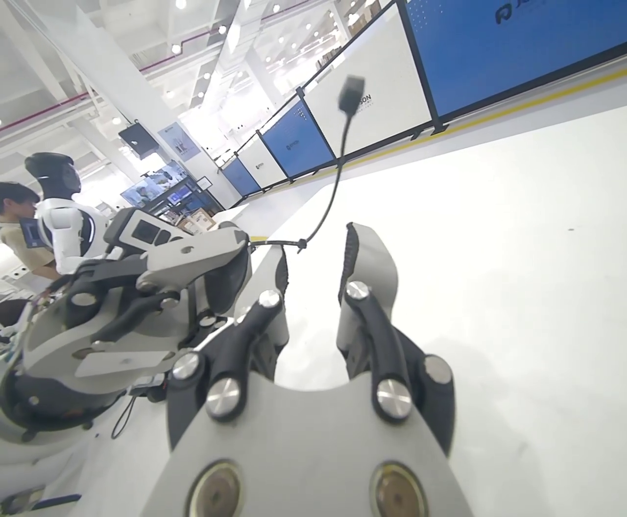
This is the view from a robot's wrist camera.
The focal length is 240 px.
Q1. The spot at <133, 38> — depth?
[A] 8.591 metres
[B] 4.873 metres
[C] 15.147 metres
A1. [B] 4.873 metres

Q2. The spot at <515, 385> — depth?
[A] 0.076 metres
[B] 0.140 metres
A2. [B] 0.140 metres

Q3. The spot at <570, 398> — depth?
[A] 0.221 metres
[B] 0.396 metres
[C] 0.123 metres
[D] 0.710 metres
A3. [C] 0.123 metres

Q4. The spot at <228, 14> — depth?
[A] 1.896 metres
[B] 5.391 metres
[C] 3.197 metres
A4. [B] 5.391 metres

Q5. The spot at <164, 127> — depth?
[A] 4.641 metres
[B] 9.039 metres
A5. [A] 4.641 metres

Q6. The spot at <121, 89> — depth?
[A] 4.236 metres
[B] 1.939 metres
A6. [A] 4.236 metres

